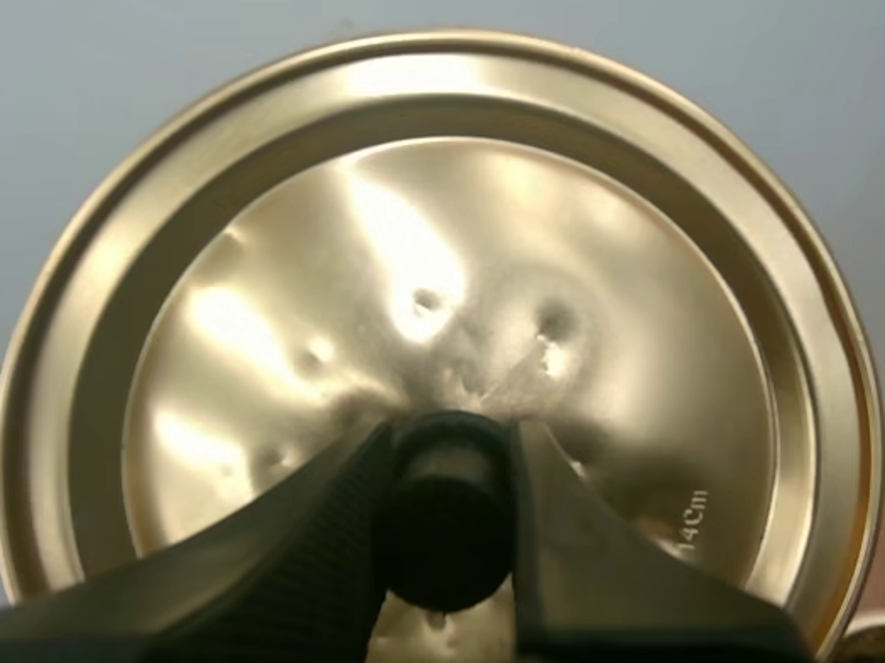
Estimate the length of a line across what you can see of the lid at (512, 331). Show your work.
Real size ≈ 16.1 cm
Edges: (31, 301), (867, 354)
Size in pixels = √((867 - 31)² + (354 - 301)²) = 838 px
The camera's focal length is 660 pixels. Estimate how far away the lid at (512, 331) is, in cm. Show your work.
Distance = focal length · real size / size in pixels = 660 · 16.1 / 838 = 12.7 cm
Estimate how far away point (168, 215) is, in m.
0.125
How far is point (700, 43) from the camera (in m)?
0.317
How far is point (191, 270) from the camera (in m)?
0.132
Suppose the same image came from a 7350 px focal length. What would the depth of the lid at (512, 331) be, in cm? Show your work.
Distance = focal length · real size / size in pixels = 7350 · 16.1 / 838 = 141.2 cm
